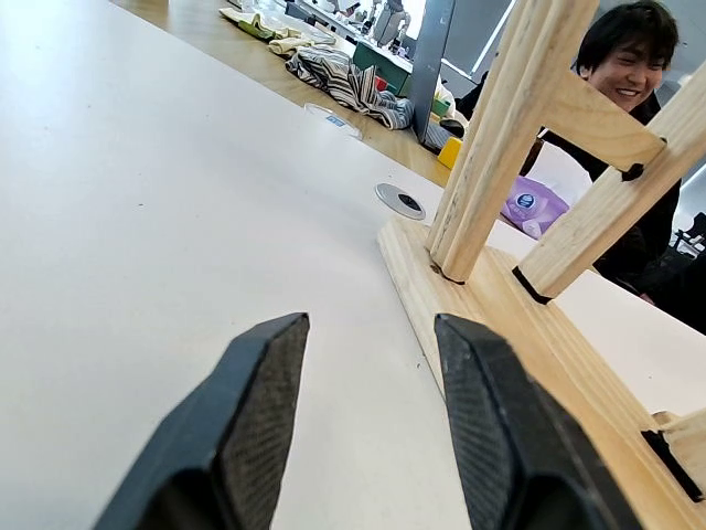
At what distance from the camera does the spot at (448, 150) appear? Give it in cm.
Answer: 66.0
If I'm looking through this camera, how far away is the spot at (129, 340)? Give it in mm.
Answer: 118
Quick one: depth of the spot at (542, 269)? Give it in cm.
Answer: 26.5
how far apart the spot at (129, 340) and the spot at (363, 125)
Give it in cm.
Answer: 58.5
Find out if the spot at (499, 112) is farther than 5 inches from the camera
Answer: yes
